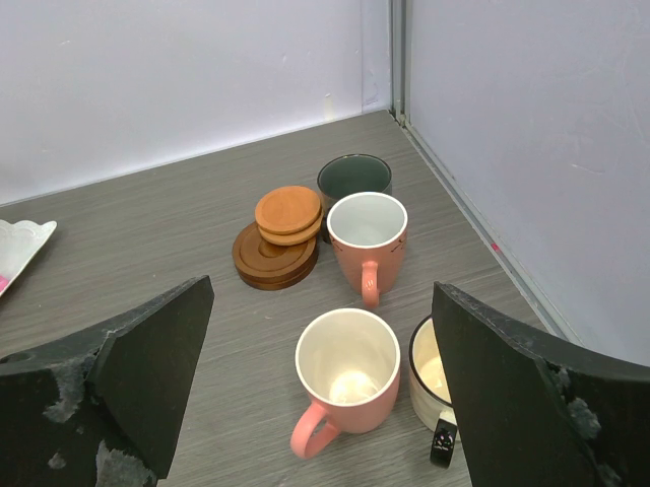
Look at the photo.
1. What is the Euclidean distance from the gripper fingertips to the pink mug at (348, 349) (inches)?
About 8.8 inches.
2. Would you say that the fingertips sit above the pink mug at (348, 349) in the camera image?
Yes.
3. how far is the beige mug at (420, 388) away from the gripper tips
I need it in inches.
About 8.1 inches.
